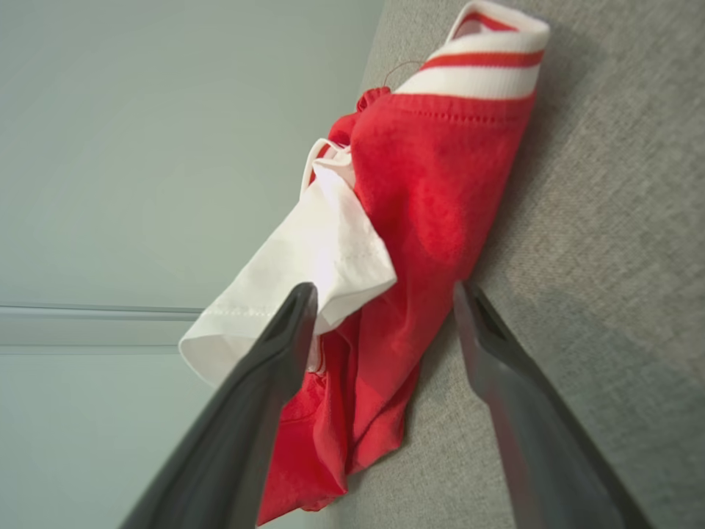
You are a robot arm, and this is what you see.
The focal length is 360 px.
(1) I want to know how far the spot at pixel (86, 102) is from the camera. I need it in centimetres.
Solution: 59.2 cm.
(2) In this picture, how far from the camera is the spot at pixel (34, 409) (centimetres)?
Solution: I'd say 83.3 cm.
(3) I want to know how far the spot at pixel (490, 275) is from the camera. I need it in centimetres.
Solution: 12.6 cm or so.
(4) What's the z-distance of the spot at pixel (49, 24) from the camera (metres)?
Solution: The spot at pixel (49, 24) sits about 0.506 m away.
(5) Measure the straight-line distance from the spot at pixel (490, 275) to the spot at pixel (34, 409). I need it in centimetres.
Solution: roughly 110.2 cm
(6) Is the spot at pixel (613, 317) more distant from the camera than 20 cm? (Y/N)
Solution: N
